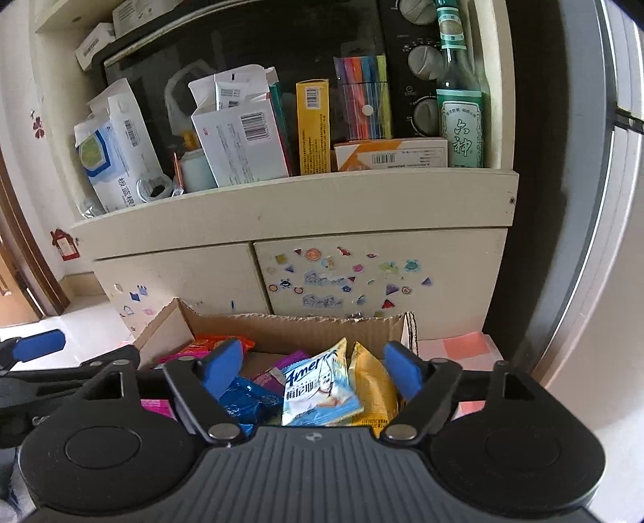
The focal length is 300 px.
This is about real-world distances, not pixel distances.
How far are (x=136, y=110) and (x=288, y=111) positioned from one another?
19.4 cm

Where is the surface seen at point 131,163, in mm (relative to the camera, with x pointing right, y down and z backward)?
(-210, -130, -284)

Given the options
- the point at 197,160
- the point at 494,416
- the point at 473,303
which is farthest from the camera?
the point at 473,303

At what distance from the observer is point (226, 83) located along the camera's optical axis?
0.200 m

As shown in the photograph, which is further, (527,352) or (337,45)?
(527,352)

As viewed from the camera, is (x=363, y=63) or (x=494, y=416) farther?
(x=363, y=63)

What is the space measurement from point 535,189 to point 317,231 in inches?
11.10

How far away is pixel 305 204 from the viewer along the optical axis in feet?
0.882

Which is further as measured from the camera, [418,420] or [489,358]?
[489,358]

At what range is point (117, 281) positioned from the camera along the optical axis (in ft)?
1.172

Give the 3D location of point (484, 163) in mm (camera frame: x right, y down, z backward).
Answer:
(180, -118, -263)

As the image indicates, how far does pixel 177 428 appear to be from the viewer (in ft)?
0.179

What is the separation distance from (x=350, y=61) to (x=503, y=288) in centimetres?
37.2

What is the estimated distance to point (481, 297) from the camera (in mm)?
306

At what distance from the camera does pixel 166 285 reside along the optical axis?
0.346m

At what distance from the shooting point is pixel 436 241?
275 millimetres

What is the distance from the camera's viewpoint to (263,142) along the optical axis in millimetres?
241

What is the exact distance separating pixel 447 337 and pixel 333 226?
20.8 centimetres

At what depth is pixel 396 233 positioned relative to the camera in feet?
0.905

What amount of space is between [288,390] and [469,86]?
1.085 feet

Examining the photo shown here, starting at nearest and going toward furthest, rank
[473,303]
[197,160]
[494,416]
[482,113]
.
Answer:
[494,416]
[482,113]
[197,160]
[473,303]

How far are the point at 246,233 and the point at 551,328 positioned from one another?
376 mm

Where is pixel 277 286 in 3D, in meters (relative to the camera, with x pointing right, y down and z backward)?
(-0.038, 0.012, -0.326)
